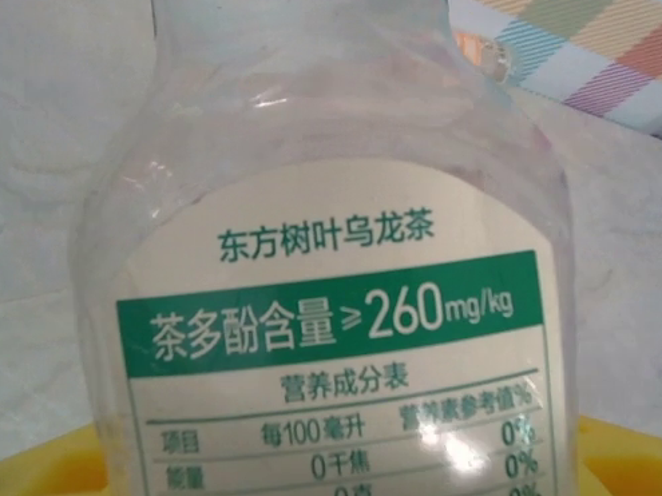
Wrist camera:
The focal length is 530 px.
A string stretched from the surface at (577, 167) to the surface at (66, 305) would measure 59.6 cm.
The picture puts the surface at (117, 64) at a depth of 41.8 cm.
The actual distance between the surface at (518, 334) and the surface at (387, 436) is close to 1.8 cm.
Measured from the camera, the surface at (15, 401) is 30.9 cm away.
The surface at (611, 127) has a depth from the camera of 73.9 cm.
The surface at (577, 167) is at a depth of 65.7 cm.
